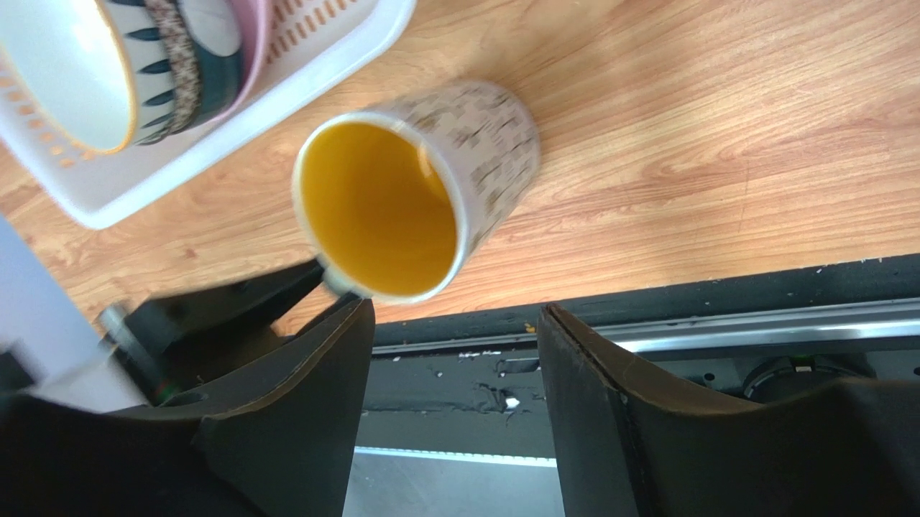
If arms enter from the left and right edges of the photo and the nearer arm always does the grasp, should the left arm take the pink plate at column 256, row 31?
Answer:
yes
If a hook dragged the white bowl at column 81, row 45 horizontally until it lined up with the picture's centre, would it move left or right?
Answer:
right
